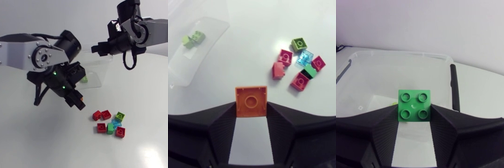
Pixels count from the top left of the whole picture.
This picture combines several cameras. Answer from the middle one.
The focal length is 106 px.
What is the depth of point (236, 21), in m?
0.296
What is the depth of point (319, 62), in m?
0.228
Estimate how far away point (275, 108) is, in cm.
7.4
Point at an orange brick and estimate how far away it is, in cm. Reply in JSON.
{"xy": [251, 101], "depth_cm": 10.3}
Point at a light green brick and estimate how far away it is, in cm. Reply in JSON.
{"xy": [194, 38], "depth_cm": 23.0}
